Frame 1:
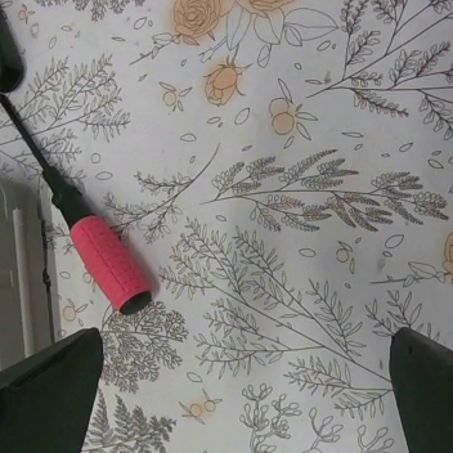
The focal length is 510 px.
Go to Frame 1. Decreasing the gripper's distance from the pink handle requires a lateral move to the left.
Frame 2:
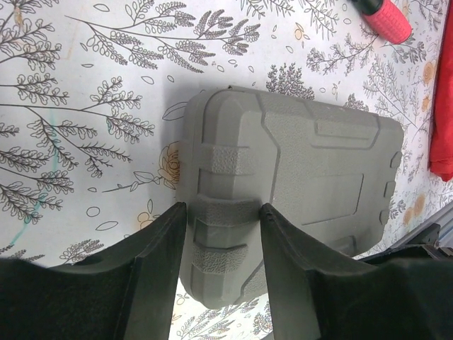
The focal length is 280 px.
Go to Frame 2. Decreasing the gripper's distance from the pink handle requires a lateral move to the right.
